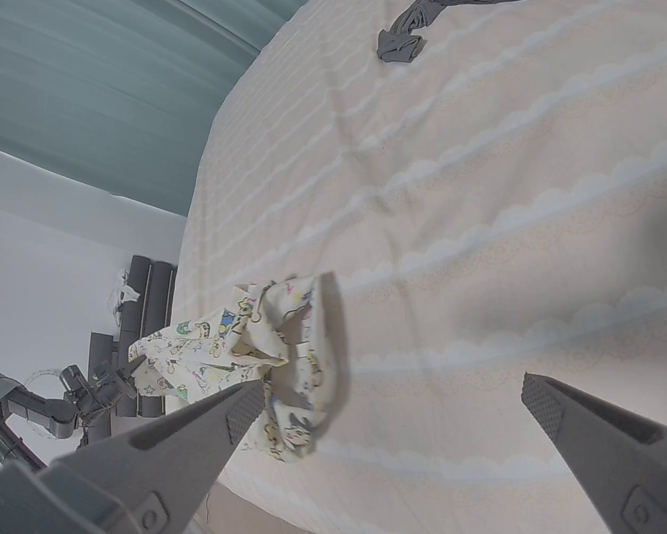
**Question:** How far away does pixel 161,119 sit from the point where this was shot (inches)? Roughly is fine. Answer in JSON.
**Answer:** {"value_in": 60}

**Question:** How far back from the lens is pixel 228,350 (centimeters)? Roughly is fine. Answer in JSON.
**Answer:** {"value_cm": 29}

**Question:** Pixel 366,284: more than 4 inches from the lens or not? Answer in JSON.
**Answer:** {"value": true}

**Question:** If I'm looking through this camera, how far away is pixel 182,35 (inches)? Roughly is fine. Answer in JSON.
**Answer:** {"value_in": 42}

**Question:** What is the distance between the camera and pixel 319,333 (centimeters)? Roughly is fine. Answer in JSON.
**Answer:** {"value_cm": 26}

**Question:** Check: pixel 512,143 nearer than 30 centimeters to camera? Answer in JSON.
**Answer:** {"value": true}

